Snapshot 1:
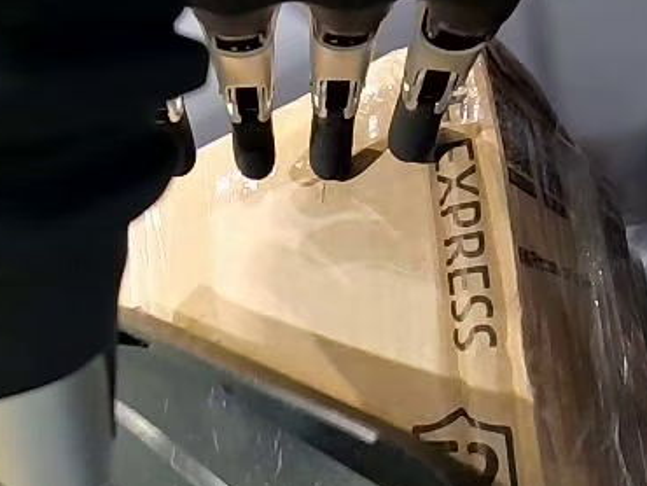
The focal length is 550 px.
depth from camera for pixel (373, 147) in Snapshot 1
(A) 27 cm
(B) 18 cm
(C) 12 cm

(B)

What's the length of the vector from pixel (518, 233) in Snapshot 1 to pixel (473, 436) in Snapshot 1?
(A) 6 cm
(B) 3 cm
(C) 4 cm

(A)

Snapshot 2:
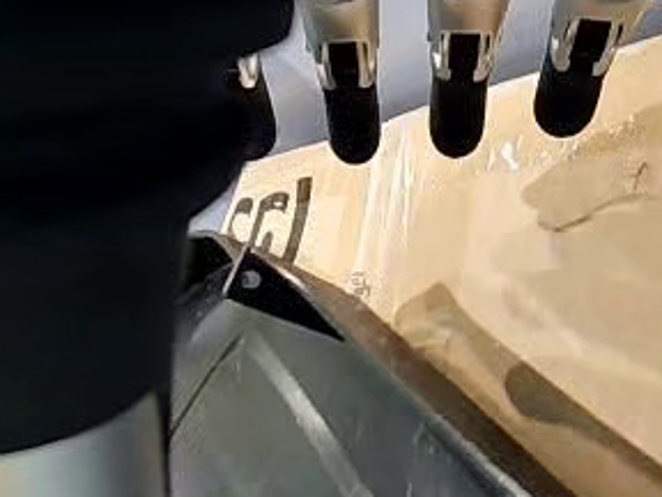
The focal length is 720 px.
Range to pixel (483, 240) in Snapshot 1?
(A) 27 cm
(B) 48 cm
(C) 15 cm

(C)

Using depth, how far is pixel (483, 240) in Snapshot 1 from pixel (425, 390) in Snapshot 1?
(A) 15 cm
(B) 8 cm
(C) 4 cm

(C)

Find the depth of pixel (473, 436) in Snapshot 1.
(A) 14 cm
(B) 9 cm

(A)

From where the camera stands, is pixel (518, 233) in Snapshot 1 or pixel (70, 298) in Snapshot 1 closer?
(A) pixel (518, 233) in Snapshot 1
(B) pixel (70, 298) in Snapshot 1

(B)

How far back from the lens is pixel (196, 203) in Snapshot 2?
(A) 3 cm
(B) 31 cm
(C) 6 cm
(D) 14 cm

(C)

